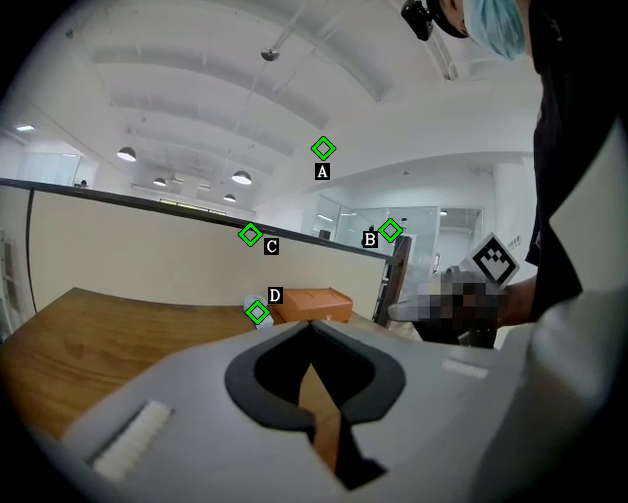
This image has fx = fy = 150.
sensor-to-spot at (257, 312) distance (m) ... 0.4
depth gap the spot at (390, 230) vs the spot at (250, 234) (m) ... 2.9
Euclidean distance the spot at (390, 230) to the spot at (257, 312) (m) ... 3.7
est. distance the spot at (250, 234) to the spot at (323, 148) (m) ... 3.2
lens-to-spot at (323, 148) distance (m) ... 2.8
